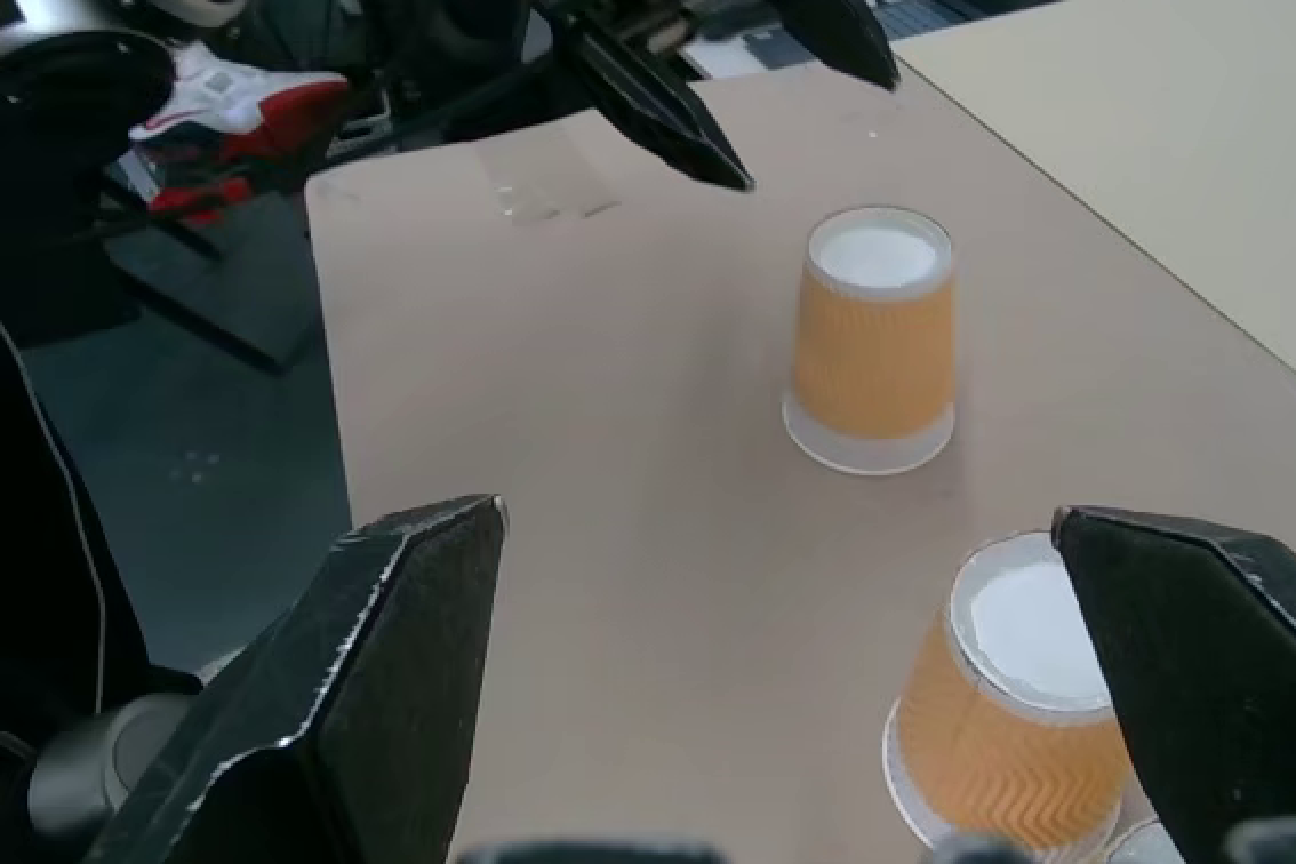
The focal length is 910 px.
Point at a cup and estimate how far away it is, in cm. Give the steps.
Position in the image: (872, 396)
Opposite edges: (868, 209), (868, 474)
Size in pixels = 474 − 209 = 265 px
Real size ≈ 10.1 cm
Distance = focal length × real size ÷ size in pixels = 910 × 10.1 ÷ 265 = 34.7 cm
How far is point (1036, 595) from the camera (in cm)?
22.8
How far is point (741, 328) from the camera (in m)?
0.435
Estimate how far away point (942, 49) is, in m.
0.649
